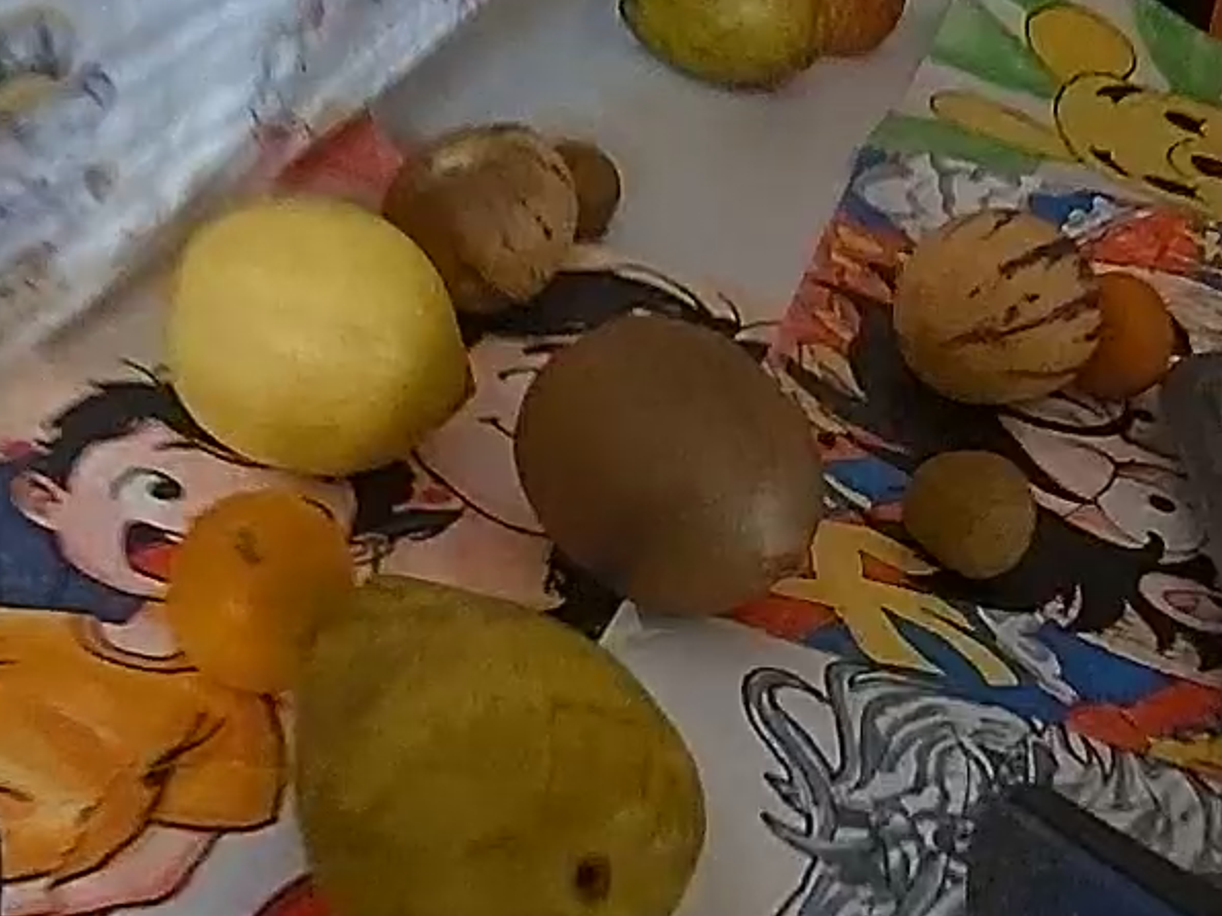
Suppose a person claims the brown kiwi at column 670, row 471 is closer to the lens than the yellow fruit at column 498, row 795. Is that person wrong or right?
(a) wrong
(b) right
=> (a) wrong
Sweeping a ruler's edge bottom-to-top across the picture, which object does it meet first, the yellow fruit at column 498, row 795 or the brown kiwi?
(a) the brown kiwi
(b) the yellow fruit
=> (b) the yellow fruit
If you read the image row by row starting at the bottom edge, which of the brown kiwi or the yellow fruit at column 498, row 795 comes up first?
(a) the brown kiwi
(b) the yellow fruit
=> (b) the yellow fruit
